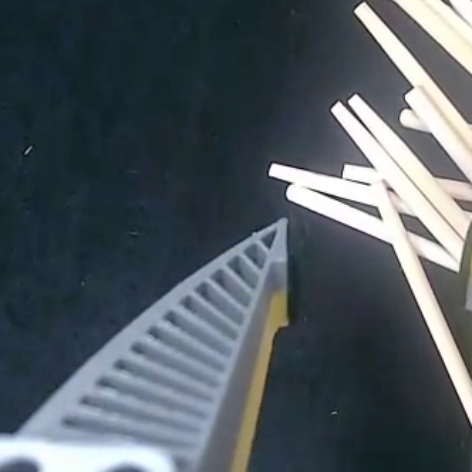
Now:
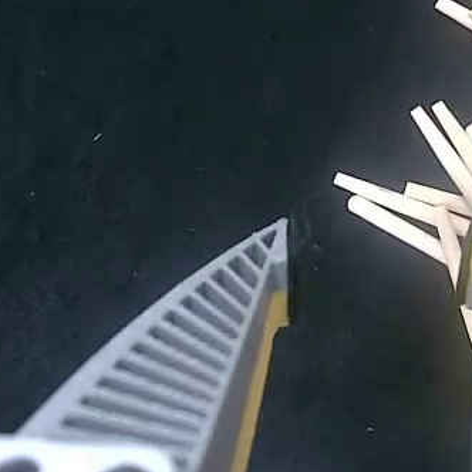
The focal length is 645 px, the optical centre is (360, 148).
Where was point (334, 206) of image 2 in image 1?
[272, 197]
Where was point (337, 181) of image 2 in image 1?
[272, 172]
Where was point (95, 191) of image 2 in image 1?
[32, 205]
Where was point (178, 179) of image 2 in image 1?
[113, 184]
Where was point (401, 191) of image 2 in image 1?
[339, 174]
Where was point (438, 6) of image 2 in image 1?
out of view
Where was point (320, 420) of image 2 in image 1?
[284, 407]
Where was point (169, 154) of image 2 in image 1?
[102, 160]
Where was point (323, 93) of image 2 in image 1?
[250, 81]
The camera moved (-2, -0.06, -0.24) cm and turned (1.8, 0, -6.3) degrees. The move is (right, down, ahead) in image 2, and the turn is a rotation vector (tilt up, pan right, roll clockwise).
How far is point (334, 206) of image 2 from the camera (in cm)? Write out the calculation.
Match in image 1: (272, 197)
Lens distortion: small
Corrected for the turn = (272, 197) rotated by (-1.8, 0, 6.3) degrees = (266, 207)
Parallax in x = 266 − 334 = -68 px
Pixels from centre = 266 − 360 = -94 px
Depth = (focal length × move right − pixels from centre × move ahead) ÷ parallax = (645 × (-2) − (-94) × (-0.24)) ÷ (-68) = (-1290 − 22.56) ÷ (-68) = -1312.56 ÷ (-68) = 19.3 cm
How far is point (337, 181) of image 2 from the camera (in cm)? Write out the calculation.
Match in image 1: (272, 172)
Lens distortion: small
Corrected for the turn = (272, 172) rotated by (-1.8, 0, 6.3) degrees = (269, 182)
Parallax in x = 269 − 337 = -68 px
Pixels from centre = 269 − 360 = -91 px
Depth = (focal length × move right − pixels from centre × move ahead) ÷ parallax = (645 × (-2) − (-91) × (-0.24)) ÷ (-68) = (-1290 − 21.84) ÷ (-68) = -1311.84 ÷ (-68) = 19.3 cm
